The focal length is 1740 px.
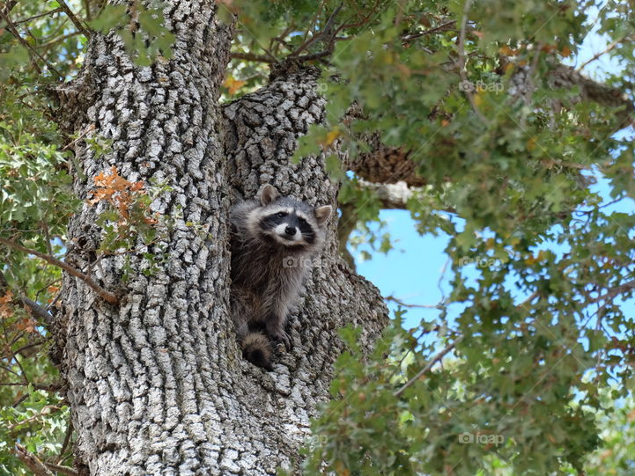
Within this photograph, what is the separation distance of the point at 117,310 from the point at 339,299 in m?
3.41

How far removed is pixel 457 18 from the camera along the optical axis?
9.15m

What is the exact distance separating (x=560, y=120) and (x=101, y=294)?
252 centimetres

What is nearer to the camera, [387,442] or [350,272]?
[387,442]

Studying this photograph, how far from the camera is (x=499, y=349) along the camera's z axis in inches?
255

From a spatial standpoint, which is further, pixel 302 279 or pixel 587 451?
pixel 302 279

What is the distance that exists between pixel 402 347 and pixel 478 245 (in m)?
0.84

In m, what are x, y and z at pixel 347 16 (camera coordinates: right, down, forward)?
(0.23, -1.72, 13.47)

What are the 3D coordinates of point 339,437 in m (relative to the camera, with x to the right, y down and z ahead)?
(0.08, 0.76, 6.60)

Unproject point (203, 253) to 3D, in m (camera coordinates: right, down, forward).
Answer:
(-0.64, 0.09, 9.76)

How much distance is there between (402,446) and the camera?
6725 mm

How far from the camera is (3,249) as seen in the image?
10804 mm

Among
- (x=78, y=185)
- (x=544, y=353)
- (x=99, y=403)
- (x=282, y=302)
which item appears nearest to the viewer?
(x=544, y=353)

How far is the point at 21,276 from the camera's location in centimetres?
1294

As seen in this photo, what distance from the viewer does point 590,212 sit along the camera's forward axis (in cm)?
701

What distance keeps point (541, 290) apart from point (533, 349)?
0.31 metres

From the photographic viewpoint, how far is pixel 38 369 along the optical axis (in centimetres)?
1564

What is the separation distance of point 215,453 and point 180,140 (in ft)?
9.86

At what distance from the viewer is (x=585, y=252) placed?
22.1 ft

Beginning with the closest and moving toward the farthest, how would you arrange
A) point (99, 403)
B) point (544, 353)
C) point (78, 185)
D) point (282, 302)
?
point (544, 353) → point (99, 403) → point (78, 185) → point (282, 302)

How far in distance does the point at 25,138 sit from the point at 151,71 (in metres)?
2.65

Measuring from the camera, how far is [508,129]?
5.91 meters
